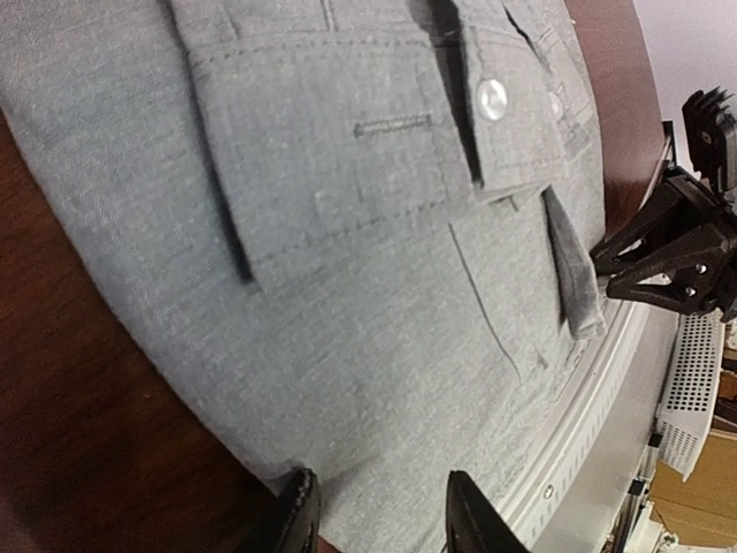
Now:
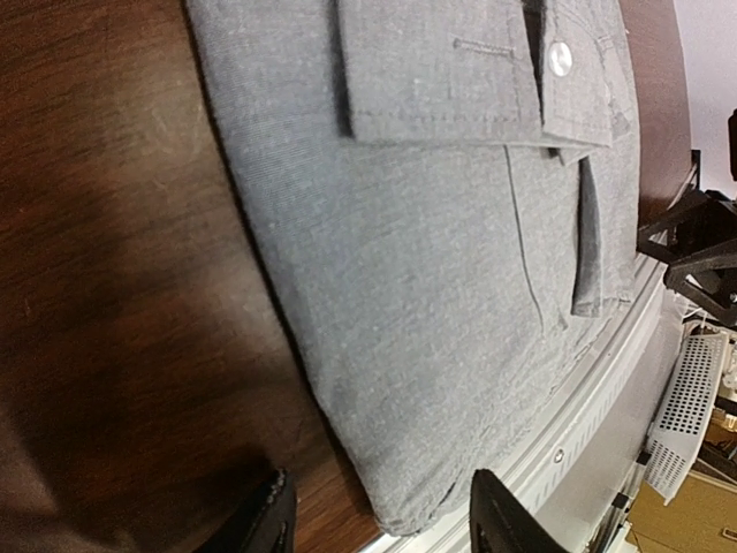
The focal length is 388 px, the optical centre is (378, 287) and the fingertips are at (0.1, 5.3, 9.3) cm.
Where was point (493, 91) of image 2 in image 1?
[412, 174]
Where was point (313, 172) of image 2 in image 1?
[225, 340]
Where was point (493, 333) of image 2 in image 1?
[464, 402]
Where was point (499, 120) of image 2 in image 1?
[424, 208]
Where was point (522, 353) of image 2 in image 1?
[500, 407]
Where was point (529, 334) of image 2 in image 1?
[505, 388]
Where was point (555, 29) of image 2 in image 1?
[481, 65]
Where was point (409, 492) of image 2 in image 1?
out of view
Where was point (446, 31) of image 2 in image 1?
[342, 120]
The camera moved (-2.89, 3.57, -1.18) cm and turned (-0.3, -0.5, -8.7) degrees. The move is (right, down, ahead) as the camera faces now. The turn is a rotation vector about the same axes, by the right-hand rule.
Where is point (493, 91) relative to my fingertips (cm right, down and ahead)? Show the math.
Same point in image 1: (412, 174)
Lens distortion: too large to triangulate
Depth ≈ 9.5 cm
Right of the camera ≈ 3.2 cm
Down from the camera ≈ -5.5 cm
Offset = (right, down, depth) - fingertips = (3.2, -5.5, 9.5) - (0.1, 5.3, 9.3) = (3.1, -10.8, 0.2) cm
Would the fingertips close on that exact spot? no
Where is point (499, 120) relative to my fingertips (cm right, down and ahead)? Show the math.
Same point in image 1: (424, 208)
Lens distortion: too large to triangulate
Depth ≈ 9.7 cm
Right of the camera ≈ 3.4 cm
Down from the camera ≈ -4.6 cm
Offset = (right, down, depth) - fingertips = (3.4, -4.6, 9.7) - (0.1, 5.3, 9.3) = (3.3, -9.9, 0.4) cm
Would the fingertips close on that exact spot? no
